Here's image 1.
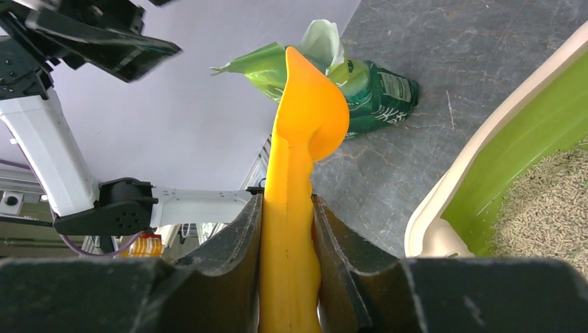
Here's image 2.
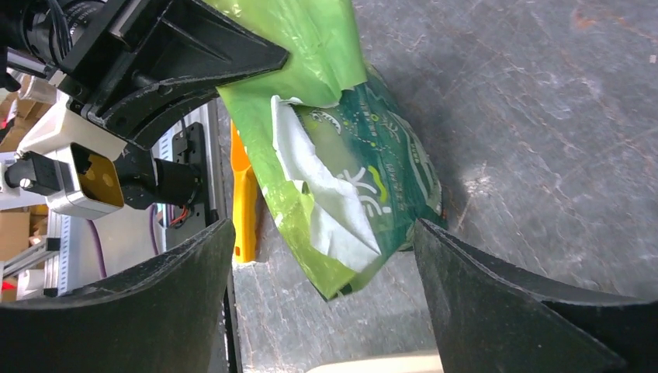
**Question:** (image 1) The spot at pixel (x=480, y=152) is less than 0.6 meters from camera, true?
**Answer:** Yes

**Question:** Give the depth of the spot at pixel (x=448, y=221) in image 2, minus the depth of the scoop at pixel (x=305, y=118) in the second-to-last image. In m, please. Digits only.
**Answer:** 0.136

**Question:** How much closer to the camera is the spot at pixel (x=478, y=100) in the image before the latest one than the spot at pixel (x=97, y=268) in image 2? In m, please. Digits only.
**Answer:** 0.197

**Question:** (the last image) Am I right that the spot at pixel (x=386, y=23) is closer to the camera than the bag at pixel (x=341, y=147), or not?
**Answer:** No

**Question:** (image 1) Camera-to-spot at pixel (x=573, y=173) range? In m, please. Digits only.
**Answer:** 0.328

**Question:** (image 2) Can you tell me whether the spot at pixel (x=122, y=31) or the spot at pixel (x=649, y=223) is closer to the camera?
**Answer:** spot at pixel (x=122, y=31)

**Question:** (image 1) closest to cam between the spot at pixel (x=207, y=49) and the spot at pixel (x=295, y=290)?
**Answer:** spot at pixel (x=295, y=290)

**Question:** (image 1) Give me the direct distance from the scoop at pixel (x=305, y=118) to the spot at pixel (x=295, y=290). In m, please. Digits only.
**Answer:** 0.100

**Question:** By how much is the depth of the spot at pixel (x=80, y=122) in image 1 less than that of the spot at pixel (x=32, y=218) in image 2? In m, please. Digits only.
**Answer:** 1.882

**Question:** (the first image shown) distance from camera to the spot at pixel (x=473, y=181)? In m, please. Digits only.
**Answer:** 0.368

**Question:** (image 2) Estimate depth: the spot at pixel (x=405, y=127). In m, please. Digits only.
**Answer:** 0.254

